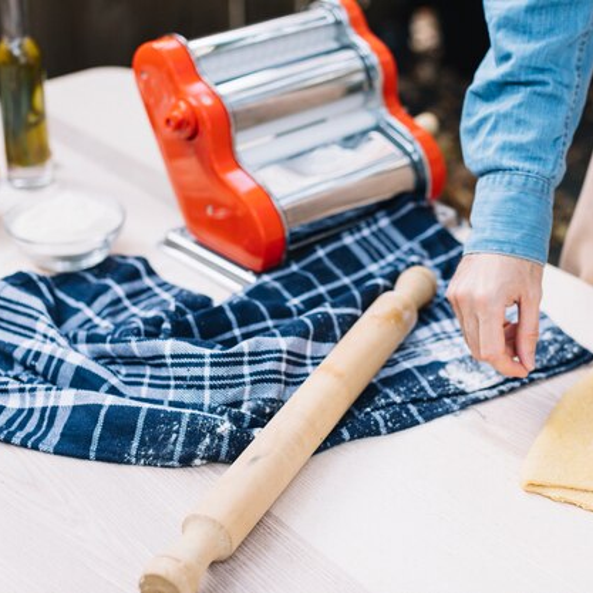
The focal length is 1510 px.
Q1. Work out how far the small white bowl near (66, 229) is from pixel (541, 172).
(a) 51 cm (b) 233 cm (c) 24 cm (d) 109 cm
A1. a

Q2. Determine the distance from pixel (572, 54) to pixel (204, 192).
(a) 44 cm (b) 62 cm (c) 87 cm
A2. a

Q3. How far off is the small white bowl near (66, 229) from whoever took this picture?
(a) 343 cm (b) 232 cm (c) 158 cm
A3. c

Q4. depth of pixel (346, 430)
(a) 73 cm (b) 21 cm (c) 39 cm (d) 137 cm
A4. d

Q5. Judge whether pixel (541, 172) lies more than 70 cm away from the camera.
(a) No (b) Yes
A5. b

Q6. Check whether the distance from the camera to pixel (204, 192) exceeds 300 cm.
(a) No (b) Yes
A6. a

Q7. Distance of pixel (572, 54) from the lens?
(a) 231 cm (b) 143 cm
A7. b

